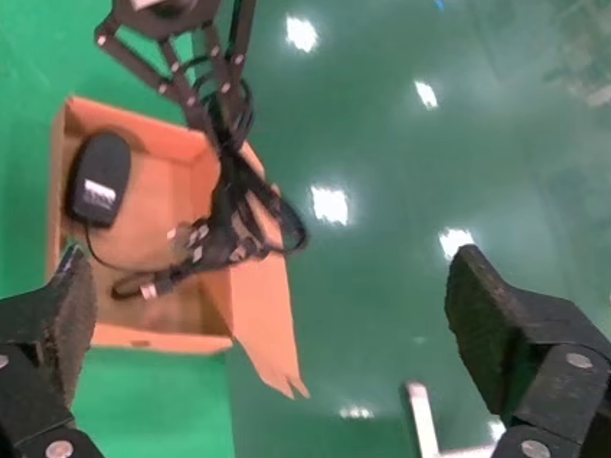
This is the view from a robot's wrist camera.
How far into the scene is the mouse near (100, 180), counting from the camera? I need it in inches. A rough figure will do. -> 25 inches
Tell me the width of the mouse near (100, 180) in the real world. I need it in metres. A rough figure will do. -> 0.06 metres
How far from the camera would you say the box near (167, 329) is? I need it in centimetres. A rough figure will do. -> 67 centimetres
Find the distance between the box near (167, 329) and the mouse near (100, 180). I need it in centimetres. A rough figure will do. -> 17 centimetres
